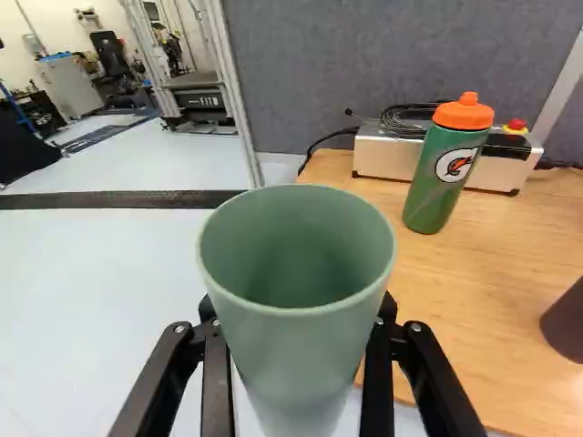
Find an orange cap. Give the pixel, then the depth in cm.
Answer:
(464, 114), 26.6 cm

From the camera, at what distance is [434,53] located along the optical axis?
0.494m

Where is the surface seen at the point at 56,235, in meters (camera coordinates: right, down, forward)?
(-1.807, 0.064, 1.578)

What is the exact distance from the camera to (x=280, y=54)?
0.607 metres

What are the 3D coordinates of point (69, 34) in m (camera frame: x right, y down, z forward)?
(-4.328, -3.640, 3.846)

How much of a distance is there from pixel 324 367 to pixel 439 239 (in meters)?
0.383

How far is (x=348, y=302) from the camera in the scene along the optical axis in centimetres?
6.1

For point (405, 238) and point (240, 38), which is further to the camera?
point (240, 38)

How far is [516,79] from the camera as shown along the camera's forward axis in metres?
0.472

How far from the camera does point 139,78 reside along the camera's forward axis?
4.720 metres

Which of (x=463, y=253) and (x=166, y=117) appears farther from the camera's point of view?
(x=166, y=117)

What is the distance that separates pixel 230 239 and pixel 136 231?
5.929ft

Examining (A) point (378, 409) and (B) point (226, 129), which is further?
(B) point (226, 129)

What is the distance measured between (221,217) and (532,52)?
2.385ft

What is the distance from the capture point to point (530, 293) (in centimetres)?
29.3

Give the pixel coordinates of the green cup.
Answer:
(296, 346)

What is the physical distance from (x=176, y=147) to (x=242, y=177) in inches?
53.27

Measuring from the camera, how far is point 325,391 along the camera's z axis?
0.289 ft

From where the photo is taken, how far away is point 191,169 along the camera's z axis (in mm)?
2154
